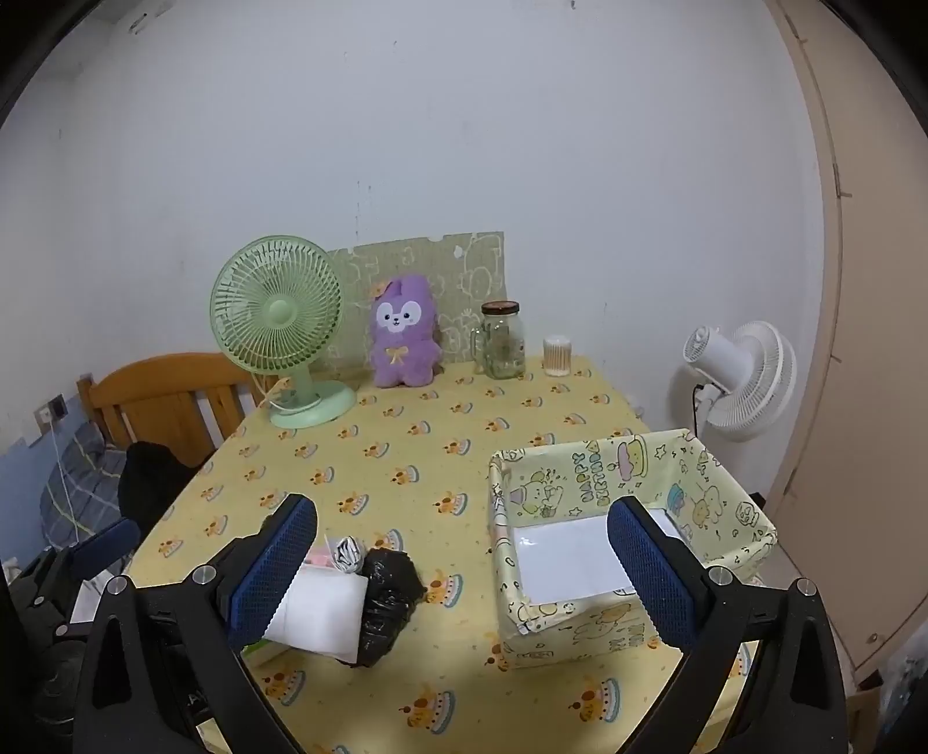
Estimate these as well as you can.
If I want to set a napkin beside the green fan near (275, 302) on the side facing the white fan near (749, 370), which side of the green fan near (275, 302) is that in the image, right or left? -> Right
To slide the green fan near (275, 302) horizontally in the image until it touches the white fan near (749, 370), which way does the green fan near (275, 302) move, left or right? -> Right
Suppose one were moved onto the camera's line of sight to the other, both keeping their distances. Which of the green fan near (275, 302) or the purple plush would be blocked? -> The purple plush
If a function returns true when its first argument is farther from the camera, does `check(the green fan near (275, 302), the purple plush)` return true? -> No
